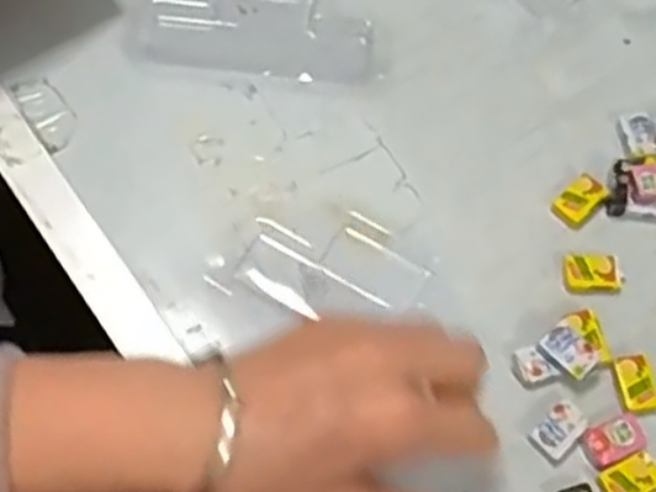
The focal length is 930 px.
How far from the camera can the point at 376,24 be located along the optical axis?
20.10 inches

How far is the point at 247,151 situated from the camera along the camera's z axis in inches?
18.81

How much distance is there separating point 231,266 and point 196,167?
5.7 cm

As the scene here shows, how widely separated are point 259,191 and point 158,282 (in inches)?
2.67

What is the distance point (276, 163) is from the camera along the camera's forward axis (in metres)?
0.476

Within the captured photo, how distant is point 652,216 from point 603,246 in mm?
29

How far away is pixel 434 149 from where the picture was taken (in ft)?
1.580

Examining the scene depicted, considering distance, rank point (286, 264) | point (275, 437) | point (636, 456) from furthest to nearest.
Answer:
point (286, 264), point (636, 456), point (275, 437)

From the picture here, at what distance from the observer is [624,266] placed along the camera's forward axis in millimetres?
455

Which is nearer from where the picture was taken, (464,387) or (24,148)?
(464,387)

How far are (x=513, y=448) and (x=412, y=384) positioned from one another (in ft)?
0.359

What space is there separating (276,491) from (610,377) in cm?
18.3

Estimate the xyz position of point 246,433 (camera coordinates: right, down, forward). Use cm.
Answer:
(-2.8, 6.5, 32.0)

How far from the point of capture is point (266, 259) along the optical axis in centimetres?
45.5

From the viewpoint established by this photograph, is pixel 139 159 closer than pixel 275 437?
No

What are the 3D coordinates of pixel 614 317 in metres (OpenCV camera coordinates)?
(0.138, 0.034, 0.441)

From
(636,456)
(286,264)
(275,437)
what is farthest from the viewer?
(286,264)

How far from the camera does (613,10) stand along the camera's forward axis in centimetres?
52.4

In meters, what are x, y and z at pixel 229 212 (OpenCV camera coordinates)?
(-0.049, -0.017, 0.465)

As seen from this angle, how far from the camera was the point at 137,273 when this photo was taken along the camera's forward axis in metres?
0.457

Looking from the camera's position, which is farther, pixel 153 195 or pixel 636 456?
pixel 153 195

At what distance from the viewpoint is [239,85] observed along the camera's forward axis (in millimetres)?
493

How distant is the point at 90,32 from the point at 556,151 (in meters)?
0.258
